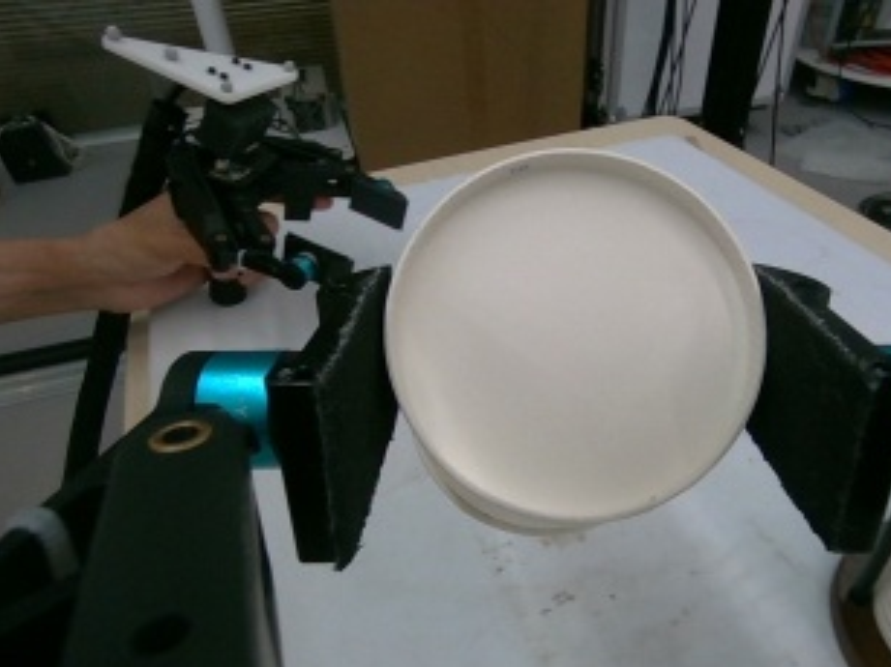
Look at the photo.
The real-world width of the paper cup at pixel x=573, y=323 is close to 0.06 m.
